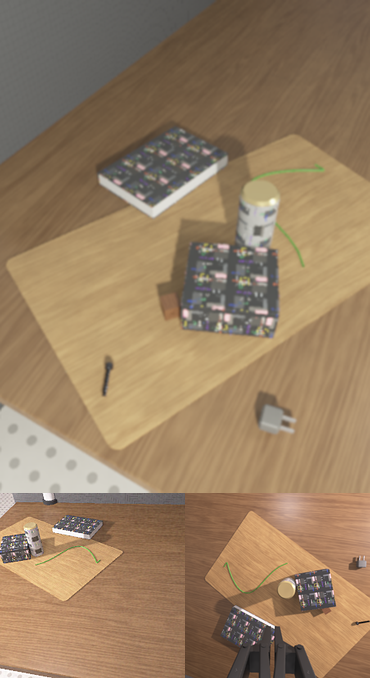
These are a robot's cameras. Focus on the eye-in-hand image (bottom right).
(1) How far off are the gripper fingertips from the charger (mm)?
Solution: 444
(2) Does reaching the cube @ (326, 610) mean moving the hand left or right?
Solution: right
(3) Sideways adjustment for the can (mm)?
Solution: right by 38
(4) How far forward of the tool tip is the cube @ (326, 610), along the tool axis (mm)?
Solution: 321
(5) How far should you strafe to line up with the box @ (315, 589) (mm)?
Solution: right by 137
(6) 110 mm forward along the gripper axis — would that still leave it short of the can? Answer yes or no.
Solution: yes
